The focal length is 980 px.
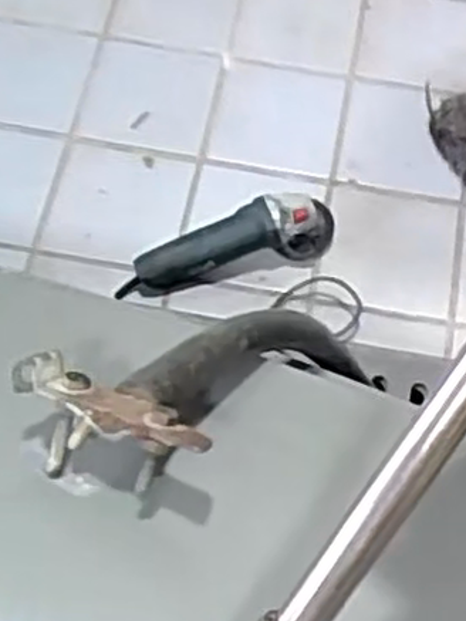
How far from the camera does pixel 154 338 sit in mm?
1420

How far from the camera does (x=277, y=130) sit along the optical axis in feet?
5.13

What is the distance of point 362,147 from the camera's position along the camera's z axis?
1.47 m

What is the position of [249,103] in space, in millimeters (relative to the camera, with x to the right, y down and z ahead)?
(27, -333, 1579)

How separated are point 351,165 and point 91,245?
40.8cm

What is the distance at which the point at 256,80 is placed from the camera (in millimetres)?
1598

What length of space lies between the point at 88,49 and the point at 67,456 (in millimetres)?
1363

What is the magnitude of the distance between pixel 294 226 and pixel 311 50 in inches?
15.54

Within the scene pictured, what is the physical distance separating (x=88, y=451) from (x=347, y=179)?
1.15 m

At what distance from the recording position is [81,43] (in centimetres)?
164.1

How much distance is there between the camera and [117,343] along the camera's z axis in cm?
143.9

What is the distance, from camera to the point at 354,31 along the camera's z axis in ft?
5.42

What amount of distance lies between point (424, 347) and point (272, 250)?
259 millimetres

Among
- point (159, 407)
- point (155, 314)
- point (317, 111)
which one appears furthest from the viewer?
point (317, 111)

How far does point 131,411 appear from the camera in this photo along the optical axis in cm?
37.1

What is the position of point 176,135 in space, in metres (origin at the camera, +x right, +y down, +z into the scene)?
(-0.087, -0.275, 1.553)

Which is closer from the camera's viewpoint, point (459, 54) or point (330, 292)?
point (330, 292)

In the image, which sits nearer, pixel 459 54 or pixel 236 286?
pixel 236 286

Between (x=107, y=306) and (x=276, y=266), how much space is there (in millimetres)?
250

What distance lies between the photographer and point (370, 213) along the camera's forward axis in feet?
4.95

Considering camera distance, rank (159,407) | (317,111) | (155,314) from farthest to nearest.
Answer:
(317,111) > (155,314) > (159,407)

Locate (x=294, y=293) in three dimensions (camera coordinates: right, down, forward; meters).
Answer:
(0.090, -0.025, 1.415)

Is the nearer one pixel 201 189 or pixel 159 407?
pixel 159 407
